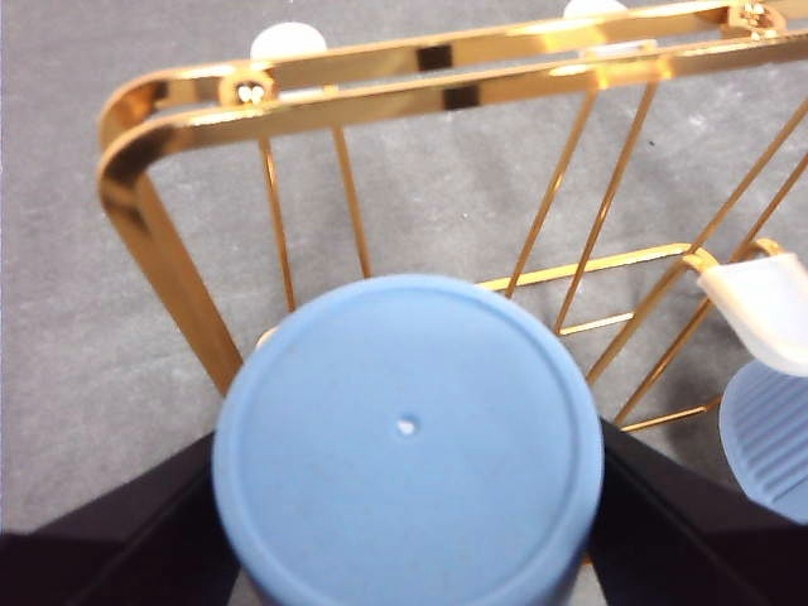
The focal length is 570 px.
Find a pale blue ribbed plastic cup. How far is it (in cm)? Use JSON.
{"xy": [408, 448], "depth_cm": 9.1}
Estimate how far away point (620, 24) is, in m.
0.103
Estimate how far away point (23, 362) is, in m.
0.264
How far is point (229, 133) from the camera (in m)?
0.091
